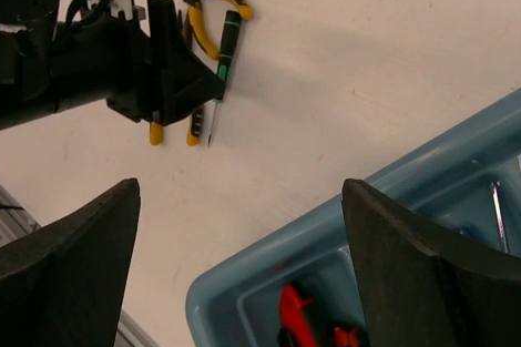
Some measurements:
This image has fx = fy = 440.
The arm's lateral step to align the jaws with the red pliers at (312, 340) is fifty-three millimetres to the right.
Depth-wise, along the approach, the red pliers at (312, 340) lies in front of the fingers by twelve millimetres.
